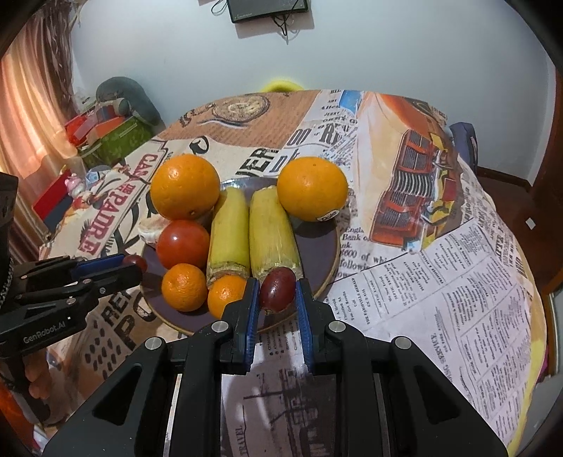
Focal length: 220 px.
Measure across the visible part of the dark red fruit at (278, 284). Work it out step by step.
Actual span ≈ 2.6 cm
Edge pixels: (272, 311), (283, 266)
Span in pixels = √((283 - 272)² + (311 - 266)²) = 46 px
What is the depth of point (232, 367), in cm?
6.5
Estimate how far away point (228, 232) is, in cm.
17.5
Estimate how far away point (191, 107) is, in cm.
117.3
